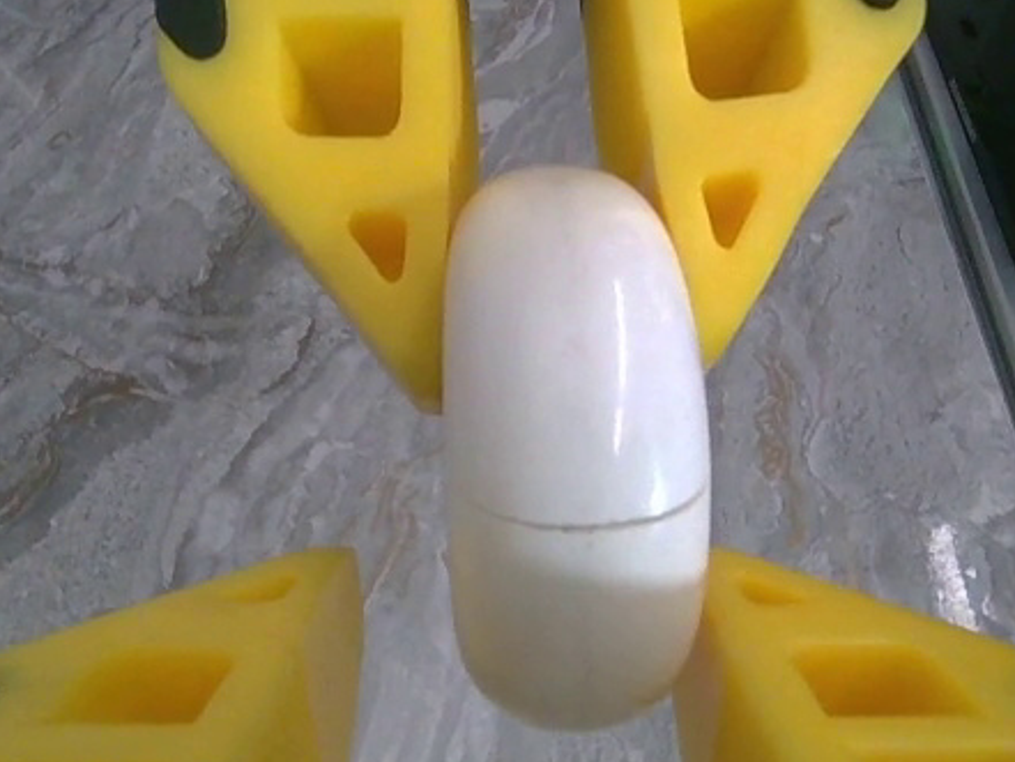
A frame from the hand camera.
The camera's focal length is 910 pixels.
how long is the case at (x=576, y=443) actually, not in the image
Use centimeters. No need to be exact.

4 centimeters.

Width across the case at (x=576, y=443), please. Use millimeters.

19 millimeters.

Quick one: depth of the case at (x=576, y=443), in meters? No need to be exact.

0.06 meters.

